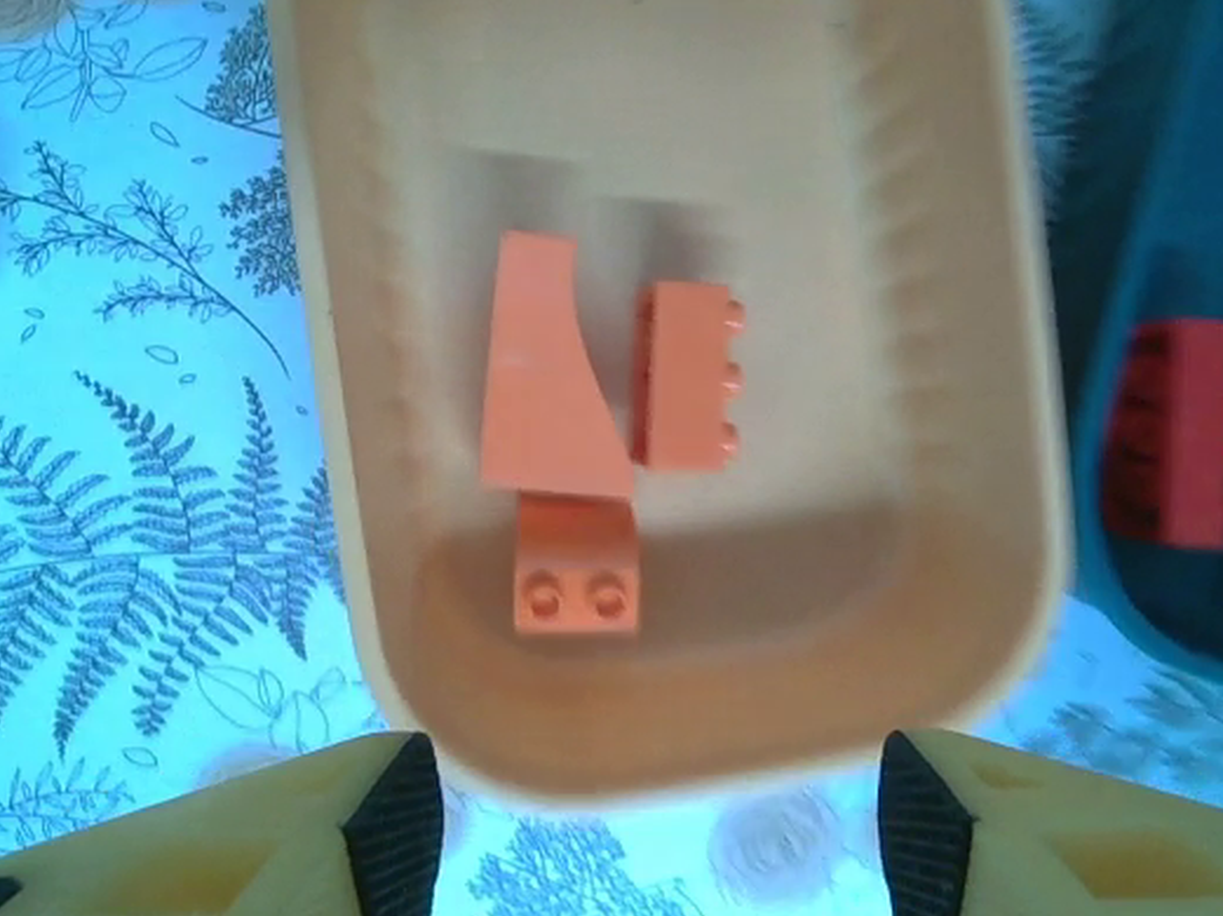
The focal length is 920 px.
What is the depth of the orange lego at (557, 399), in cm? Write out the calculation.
Real span ~ 6.3 cm
Edge pixels: (557, 238), (557, 494)
Span in the image = 494 - 238 = 256 px
Distance from the camera = focal length * real span / span in the image = 920 * 6.3 / 256 = 22.6 cm
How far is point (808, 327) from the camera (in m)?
0.268
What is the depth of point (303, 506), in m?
0.253
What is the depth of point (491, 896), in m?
0.261
